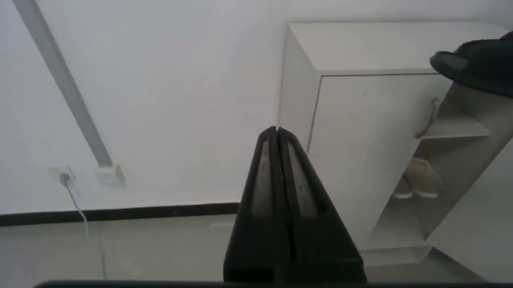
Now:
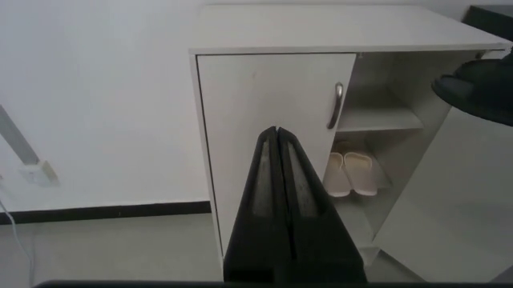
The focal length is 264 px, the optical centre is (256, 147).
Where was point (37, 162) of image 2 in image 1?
[110, 164]
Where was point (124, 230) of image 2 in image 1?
[182, 229]
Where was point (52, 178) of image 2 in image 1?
[122, 179]
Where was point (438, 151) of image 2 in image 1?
[509, 158]
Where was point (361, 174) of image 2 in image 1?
[419, 177]
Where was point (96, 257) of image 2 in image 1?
[160, 253]
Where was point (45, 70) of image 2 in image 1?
[136, 81]
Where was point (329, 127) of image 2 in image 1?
[417, 136]
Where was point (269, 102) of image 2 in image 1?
[375, 117]
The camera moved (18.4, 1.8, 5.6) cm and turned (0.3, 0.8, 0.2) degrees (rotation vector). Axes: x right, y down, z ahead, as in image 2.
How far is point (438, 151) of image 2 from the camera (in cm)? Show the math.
Match in image 1: (509, 158)
Lens distortion: small
With the camera's turn undone = (509, 158) rotated by (-0.3, -0.8, -0.2) degrees = (502, 158)
Disparity in x = 502 - 438 = 64 px
Pixels from centre = 502 - 256 = 246 px
Depth = (focal length × move right - pixels from centre × move ahead) / disparity = (264 × 18.4 - 246 × 5.6) / 64 = (4857.6 - 1377.6) / 64 = 3480 / 64 = 54.4 cm
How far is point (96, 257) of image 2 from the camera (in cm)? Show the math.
Match in image 1: (160, 253)
Lens distortion: small
With the camera's turn undone = (160, 253) rotated by (-0.3, -0.8, -0.2) degrees = (156, 256)
Disparity in x = 156 - 96 = 60 px
Pixels from centre = 156 - 256 = -100 px
Depth = (focal length × move right - pixels from centre × move ahead) / disparity = (264 × 18.4 - (-100) × 5.6) / 60 = (4857.6 - (-560)) / 60 = 5417.6 / 60 = 90.3 cm
